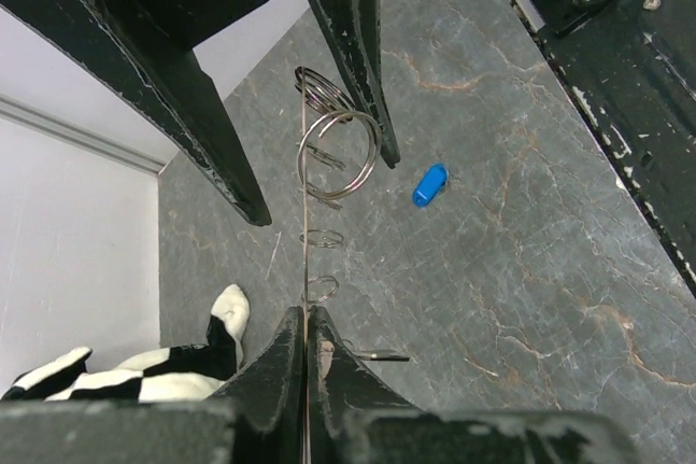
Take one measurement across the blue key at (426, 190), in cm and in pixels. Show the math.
Actual size: about 4.7 cm
Edges: (416, 205), (444, 166)
Apparent size = sqrt((444 - 416)^2 + (205 - 166)^2) = 48 px
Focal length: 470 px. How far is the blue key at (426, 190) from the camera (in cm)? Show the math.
Distance from the camera = focal length * actual size / apparent size = 470 * 4.7 / 48 = 46.0 cm
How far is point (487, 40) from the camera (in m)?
0.474
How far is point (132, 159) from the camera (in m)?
0.980
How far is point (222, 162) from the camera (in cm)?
14.8
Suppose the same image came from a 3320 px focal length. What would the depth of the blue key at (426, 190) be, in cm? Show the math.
Distance from the camera = focal length * actual size / apparent size = 3320 * 4.7 / 48 = 325.1 cm
